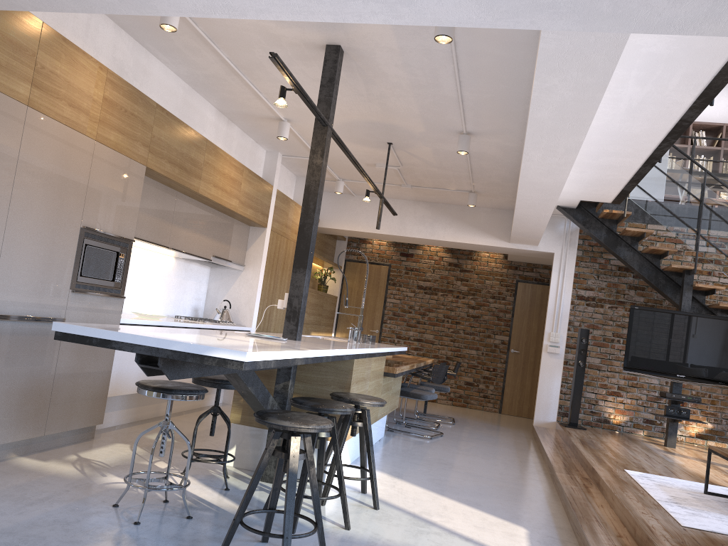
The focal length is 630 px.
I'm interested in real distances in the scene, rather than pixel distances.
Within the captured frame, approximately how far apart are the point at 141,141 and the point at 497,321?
270 inches

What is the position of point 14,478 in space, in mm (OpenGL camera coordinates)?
(-1860, -1040, -3355)

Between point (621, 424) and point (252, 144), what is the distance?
221 inches

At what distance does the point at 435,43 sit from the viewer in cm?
393

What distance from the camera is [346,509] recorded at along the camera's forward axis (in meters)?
3.29

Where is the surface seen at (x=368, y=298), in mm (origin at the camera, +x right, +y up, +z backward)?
(77, -258, -10489)

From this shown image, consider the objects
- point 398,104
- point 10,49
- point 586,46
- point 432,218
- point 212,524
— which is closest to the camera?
point 586,46

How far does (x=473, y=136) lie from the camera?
561 centimetres

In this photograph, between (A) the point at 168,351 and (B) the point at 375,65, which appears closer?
(A) the point at 168,351

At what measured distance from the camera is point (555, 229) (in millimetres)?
8286

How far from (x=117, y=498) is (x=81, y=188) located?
1905 mm

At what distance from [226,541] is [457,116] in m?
3.76

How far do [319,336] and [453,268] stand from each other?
4.81 meters

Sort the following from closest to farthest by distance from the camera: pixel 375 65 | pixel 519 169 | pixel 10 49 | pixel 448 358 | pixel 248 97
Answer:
pixel 10 49, pixel 375 65, pixel 248 97, pixel 519 169, pixel 448 358

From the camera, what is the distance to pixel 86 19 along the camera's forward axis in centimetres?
403

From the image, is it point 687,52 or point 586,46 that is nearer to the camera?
point 586,46

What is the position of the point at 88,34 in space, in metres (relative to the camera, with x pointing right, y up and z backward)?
(-1.78, 1.60, -4.06)

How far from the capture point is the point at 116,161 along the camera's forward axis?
4.27 metres

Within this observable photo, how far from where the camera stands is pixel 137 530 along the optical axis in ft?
9.38

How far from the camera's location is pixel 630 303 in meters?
8.01

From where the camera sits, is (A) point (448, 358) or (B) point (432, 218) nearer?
(B) point (432, 218)

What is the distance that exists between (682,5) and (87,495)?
3394 mm

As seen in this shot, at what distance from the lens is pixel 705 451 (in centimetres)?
711
